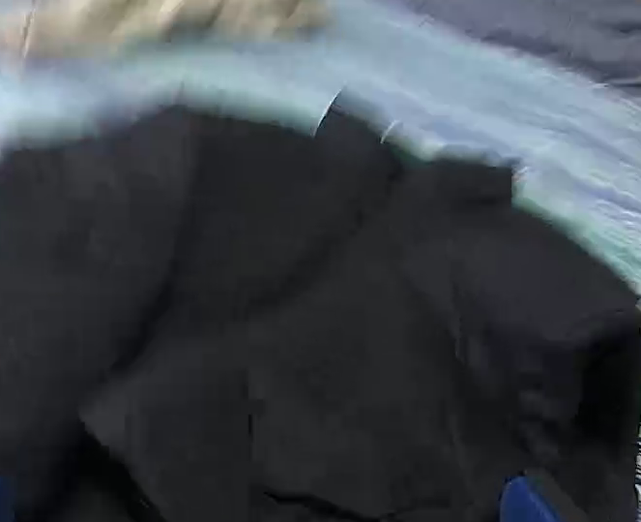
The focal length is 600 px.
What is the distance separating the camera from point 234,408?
23.1cm

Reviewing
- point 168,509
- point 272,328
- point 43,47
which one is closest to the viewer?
point 168,509

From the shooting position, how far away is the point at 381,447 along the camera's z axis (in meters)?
0.239

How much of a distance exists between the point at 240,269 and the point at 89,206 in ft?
0.351

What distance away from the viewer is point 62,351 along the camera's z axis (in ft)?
0.767

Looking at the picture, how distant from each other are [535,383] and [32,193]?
33.3 centimetres

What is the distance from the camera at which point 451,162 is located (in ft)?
1.942

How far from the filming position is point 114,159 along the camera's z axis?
41.9 cm

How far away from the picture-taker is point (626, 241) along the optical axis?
2.065 ft

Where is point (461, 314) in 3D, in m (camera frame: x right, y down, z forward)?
(0.085, 0.031, 0.347)

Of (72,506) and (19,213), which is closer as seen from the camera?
(72,506)

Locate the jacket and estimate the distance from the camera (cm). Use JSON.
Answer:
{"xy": [265, 400], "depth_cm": 24.1}

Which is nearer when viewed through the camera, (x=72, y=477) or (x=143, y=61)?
(x=72, y=477)

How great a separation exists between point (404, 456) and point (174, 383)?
0.101 metres

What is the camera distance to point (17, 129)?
0.522 meters

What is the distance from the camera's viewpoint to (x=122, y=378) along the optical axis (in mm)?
232

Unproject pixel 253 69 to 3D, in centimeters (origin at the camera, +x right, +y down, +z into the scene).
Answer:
(-8.8, -26.7, 79.3)

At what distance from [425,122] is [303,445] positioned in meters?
0.610
